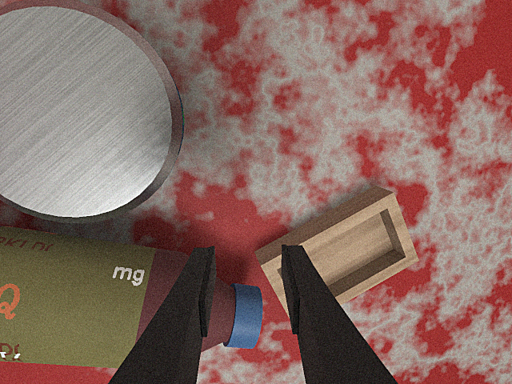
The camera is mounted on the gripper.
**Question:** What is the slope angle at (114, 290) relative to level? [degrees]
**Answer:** 42 degrees.

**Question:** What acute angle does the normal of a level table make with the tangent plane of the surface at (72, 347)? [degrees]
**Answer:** 80 degrees.

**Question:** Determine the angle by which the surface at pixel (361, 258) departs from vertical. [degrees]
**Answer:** 90 degrees.

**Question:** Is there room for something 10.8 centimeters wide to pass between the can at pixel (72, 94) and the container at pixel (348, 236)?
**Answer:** No.

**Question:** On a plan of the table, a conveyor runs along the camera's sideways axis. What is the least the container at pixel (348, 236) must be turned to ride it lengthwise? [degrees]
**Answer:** 26 degrees.

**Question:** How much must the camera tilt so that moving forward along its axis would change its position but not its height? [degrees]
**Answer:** 73 degrees.

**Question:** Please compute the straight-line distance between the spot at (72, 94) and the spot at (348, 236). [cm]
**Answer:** 15.3 centimeters.

